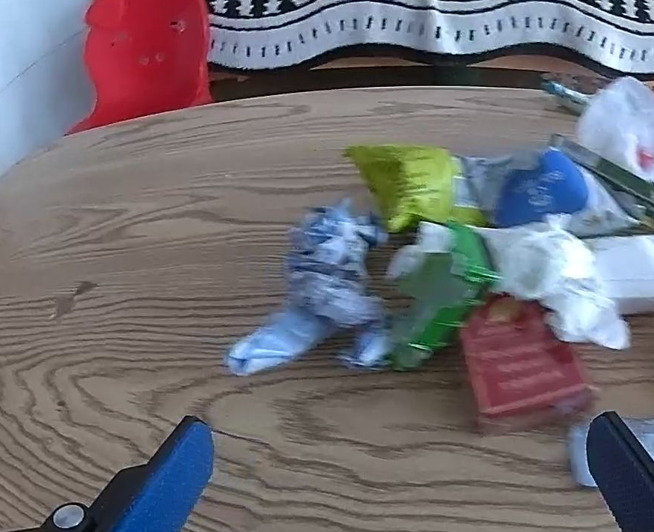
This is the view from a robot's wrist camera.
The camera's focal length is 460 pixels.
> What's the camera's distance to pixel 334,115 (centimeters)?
About 43.3 centimeters
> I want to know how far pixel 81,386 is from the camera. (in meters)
About 0.248 meters
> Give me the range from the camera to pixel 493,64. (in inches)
About 36.2 inches
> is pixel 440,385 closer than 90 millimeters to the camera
No
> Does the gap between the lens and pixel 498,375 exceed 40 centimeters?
No
